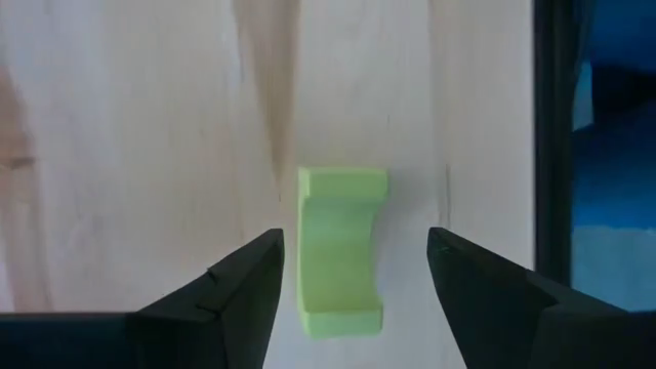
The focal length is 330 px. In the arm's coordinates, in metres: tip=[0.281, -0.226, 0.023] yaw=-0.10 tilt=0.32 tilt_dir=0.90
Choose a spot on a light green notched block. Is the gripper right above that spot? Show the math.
Light green notched block: pixel (340, 249)
Spot straight below the gripper: (345, 230)
Gap right in the picture ~ -0.002 m
Gap up in the picture ~ -0.009 m
Picture right, in the arm's axes = (cos(yaw), sin(yaw)) = (cos(-0.10), sin(-0.10)) = (0.995, -0.100)
Picture up, in the arm's axes = (-sin(yaw), cos(yaw)) = (0.100, 0.995)
Move = gap right * picture right + gap up * picture up = -0.002 * (0.995, -0.100) + (-0.009) * (0.100, 0.995) = (-0.003, -0.009) m
Goal = tip + move = (0.281, -0.226) + (-0.003, -0.009) = (0.278, -0.235) m
Length of the move = sqrt((-0.003)**2 + (-0.009)**2) = 0.009 m
Lined up (within 0.02 m)? 0.009 < 0.02, so yes
